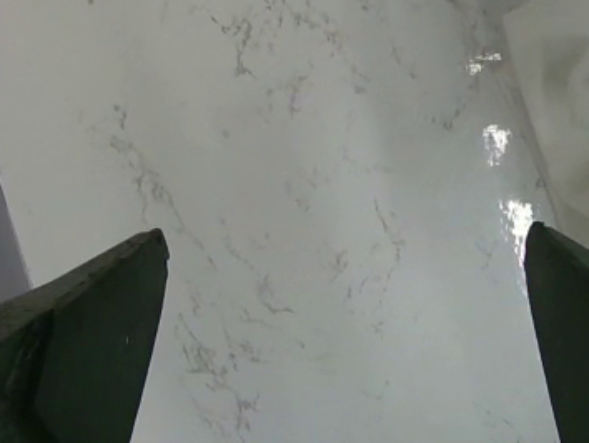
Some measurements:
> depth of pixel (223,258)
314 mm
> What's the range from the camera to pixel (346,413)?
307 mm
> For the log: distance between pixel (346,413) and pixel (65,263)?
166 mm
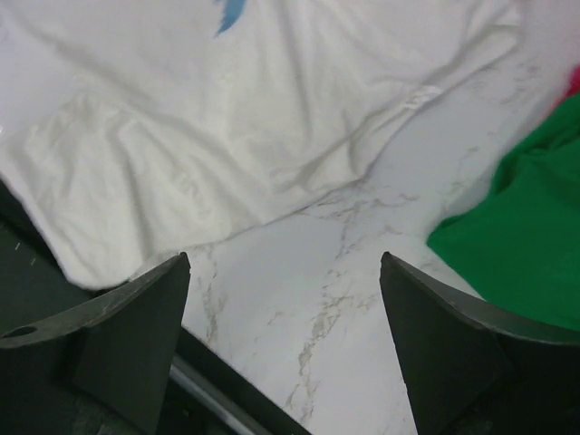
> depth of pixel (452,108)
316 mm
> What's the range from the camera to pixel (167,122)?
320 mm
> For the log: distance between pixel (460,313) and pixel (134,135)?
315 mm
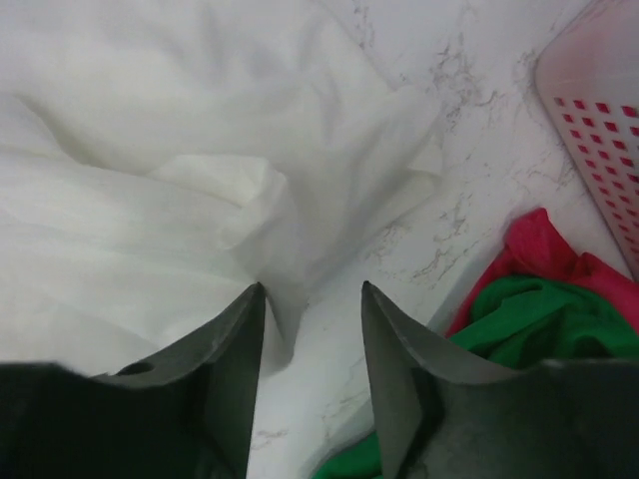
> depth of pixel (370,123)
162 mm
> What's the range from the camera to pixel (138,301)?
148 mm
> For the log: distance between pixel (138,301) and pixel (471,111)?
183 mm
